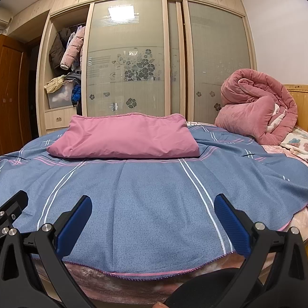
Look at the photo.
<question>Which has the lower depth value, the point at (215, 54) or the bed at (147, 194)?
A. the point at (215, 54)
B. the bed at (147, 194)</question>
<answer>B</answer>
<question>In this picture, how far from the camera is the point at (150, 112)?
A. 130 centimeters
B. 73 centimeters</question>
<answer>A</answer>
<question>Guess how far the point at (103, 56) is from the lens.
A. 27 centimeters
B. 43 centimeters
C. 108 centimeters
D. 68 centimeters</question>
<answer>C</answer>
